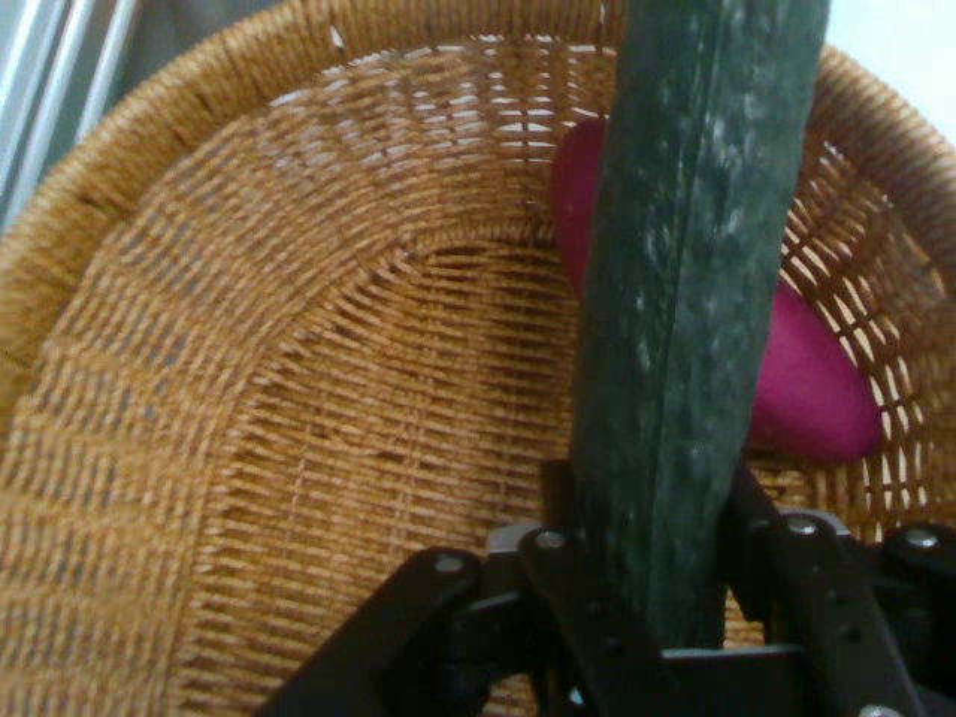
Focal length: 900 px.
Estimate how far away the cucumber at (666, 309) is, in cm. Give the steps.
True size ≈ 3.0 cm
Endpoints: (585, 296), (767, 327)
Size in pixels = sqrt((767 - 585)^2 + (327 - 296)^2) = 185 px
Distance = focal length * true size / size in pixels = 900 * 3.0 / 185 = 14.6 cm
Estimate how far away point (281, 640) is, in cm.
26.5
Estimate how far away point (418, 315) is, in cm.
28.9
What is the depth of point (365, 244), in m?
0.287
